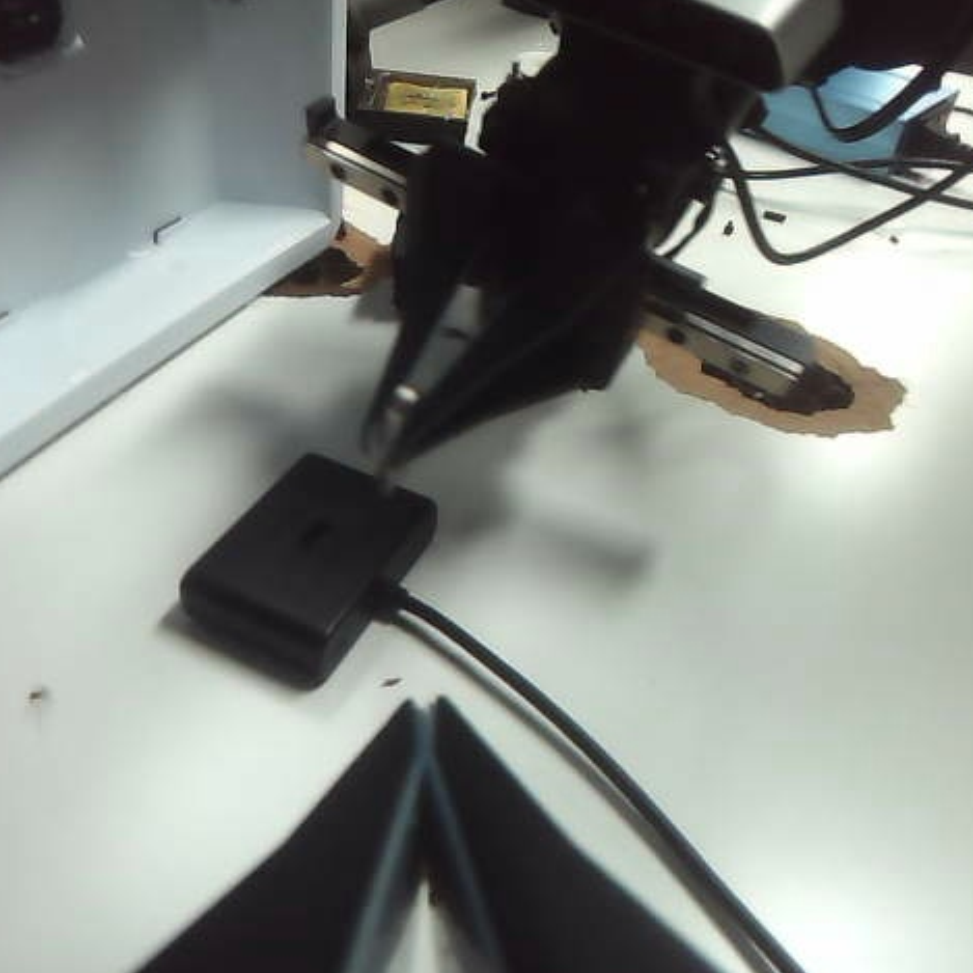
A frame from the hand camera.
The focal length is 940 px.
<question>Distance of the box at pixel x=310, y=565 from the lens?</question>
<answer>Approximately 11.3 in</answer>
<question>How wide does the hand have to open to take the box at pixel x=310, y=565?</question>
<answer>Approximately 2.9 in</answer>
